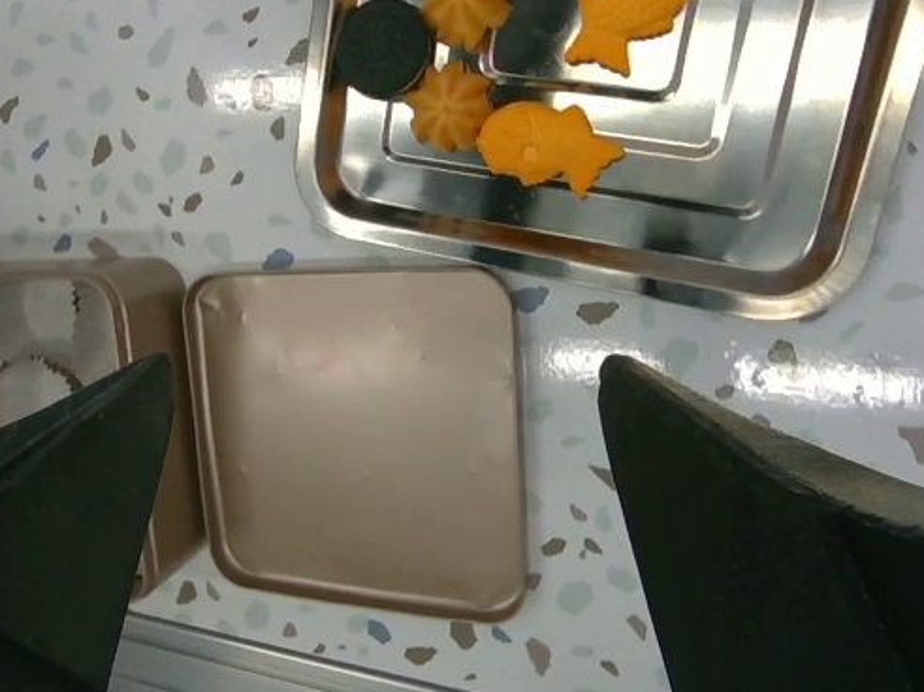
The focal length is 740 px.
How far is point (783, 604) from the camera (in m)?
0.081
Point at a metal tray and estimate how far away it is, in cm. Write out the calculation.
Pixel: (358, 393)
Edge pixels: (349, 272), (362, 605)
Size in the image = sqrt((362 - 349)**2 + (605 - 272)**2) = 333 px
Actual size ~ 18.6 cm
Depth = focal length * actual size / size in the image = 740 * 18.6 / 333 = 41.3 cm
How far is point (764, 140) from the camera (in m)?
0.310
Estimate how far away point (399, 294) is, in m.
0.376
